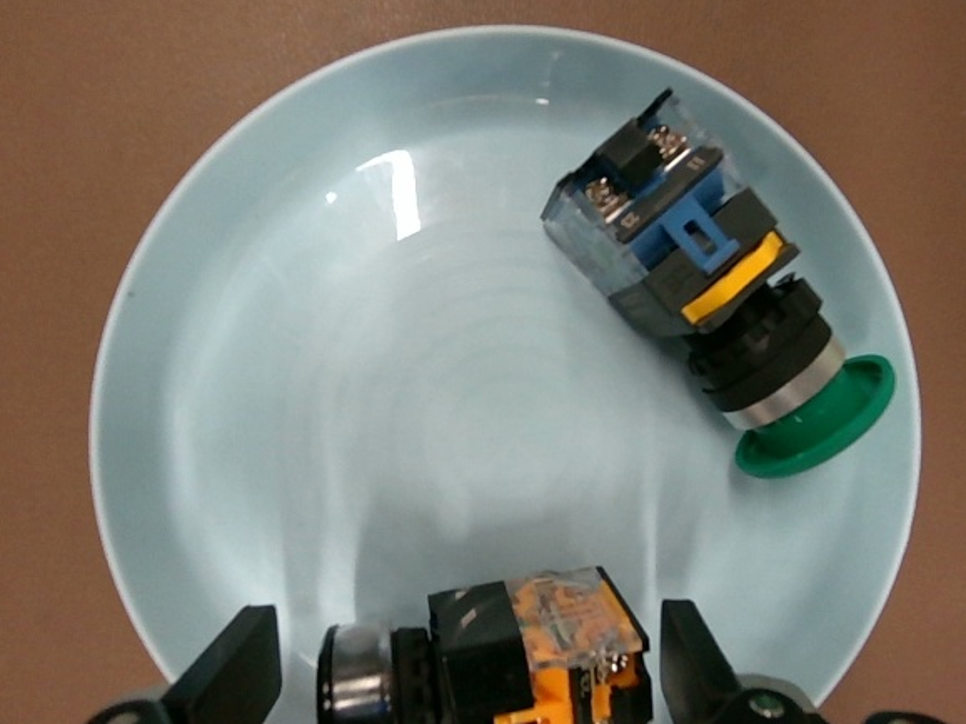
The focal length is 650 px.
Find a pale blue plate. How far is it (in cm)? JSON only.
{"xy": [311, 349], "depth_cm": 15.9}
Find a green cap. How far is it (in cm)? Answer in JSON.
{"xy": [820, 424], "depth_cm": 13.5}
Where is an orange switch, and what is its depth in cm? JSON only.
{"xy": [534, 668], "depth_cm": 11.9}
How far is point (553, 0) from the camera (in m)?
0.158
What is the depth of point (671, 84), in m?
0.141
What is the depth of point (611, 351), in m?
0.161
